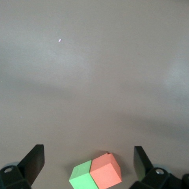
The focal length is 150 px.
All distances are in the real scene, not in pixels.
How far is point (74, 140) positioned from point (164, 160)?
261 mm

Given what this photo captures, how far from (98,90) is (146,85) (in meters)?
0.127

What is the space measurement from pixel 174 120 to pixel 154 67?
151 mm

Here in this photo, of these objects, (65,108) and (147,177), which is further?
(65,108)

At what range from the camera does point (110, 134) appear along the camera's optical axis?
0.427 metres

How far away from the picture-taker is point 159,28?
0.374m

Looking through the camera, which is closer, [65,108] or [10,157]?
[65,108]

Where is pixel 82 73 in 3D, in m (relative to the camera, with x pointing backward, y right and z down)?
(-0.412, -0.032, -0.056)

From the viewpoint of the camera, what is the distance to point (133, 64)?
39.3 cm

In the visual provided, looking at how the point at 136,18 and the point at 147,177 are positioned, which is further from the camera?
the point at 136,18

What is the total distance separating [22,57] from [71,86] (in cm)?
15.5

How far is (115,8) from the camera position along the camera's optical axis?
0.380 m

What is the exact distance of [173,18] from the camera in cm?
36.7

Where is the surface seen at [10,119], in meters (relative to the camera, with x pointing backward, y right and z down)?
(-0.457, -0.249, 0.073)

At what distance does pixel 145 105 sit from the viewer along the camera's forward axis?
40.4 centimetres

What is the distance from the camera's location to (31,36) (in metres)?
0.415

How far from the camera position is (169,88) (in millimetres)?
390
